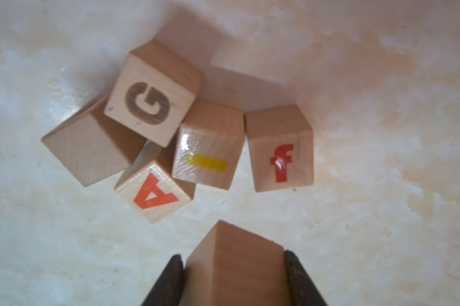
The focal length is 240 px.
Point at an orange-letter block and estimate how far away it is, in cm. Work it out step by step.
Pixel: (278, 127)
Opposite edges: (276, 108), (287, 188)
Span in the image = sqrt((287 - 276)**2 + (188 - 108)**2) = 81 px
Physical span ~ 3.9 cm
Depth = focal length * physical span / span in the image = 240 * 3.9 / 81 = 11.6 cm
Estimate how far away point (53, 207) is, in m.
0.164
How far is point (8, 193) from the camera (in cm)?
15.8
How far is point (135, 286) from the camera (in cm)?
20.2
